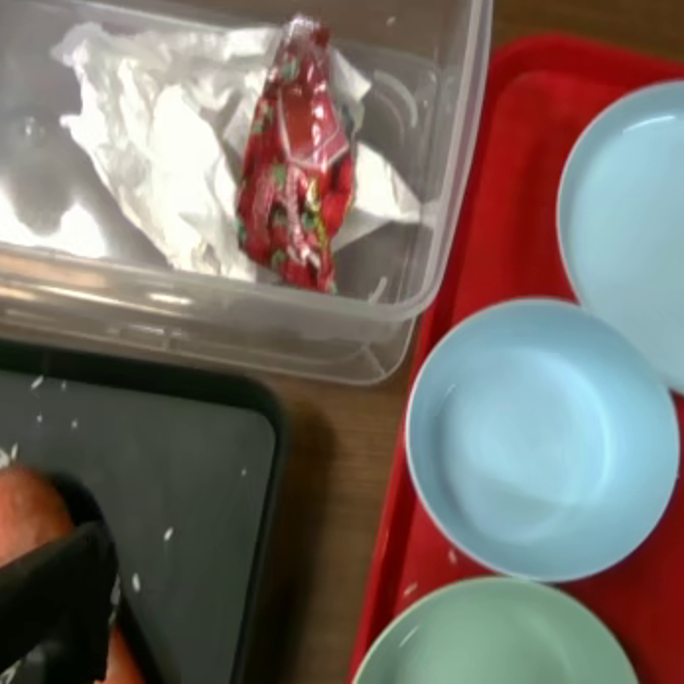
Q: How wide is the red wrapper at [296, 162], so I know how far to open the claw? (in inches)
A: ~1.9 in
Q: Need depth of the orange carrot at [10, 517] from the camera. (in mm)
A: ~251 mm
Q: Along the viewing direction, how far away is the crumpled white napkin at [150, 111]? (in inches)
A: ~11.6 in
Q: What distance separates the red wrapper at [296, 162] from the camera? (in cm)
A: ~31.1 cm
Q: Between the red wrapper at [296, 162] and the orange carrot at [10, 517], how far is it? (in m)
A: ~0.195 m
